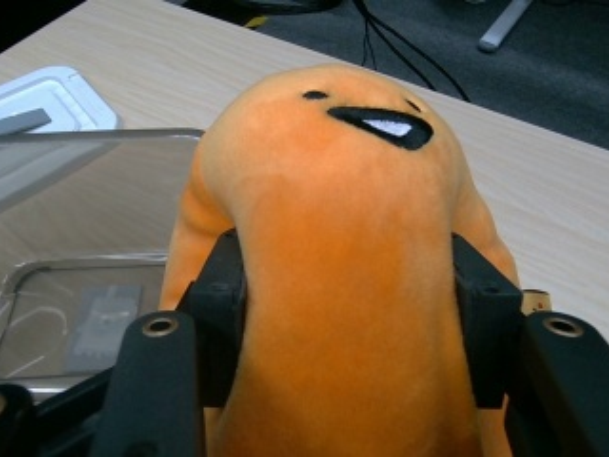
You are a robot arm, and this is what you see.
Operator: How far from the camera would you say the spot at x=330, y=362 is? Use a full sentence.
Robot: From the viewpoint of this photo, the spot at x=330, y=362 is 74 millimeters away.
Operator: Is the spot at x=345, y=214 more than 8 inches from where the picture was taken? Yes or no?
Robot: No
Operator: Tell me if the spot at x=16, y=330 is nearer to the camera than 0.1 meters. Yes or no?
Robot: No
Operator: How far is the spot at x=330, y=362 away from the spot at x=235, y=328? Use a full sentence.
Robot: The 3D distance between the spot at x=330, y=362 and the spot at x=235, y=328 comes to 18 millimeters.
